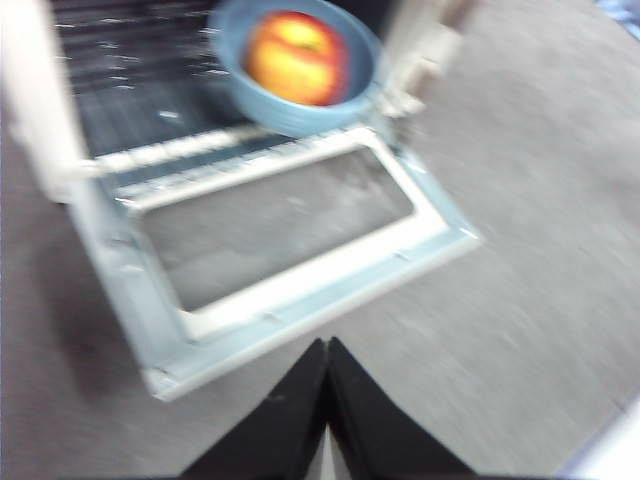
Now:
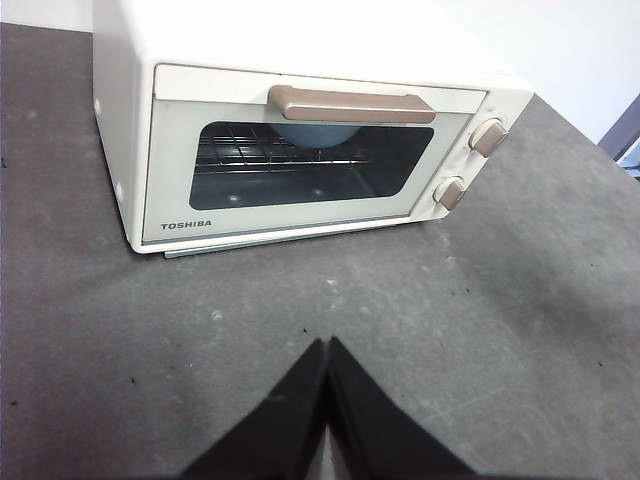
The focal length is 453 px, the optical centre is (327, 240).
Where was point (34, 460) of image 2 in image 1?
out of view
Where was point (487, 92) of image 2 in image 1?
out of view
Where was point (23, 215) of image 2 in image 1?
out of view
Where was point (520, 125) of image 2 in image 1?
out of view
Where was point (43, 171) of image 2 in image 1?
out of view
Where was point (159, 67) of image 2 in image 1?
out of view
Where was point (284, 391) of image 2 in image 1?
on the gripper
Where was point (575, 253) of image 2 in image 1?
[562, 130]
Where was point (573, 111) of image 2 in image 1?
out of view
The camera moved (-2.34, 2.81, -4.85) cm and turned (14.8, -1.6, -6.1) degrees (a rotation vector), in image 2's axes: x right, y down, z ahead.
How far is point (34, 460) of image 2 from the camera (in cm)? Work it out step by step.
In image 1: out of view, so can't triangulate
Depth: about 28.2 cm
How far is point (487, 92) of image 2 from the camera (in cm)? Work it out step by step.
In image 1: out of view, so can't triangulate
Depth: about 41.5 cm
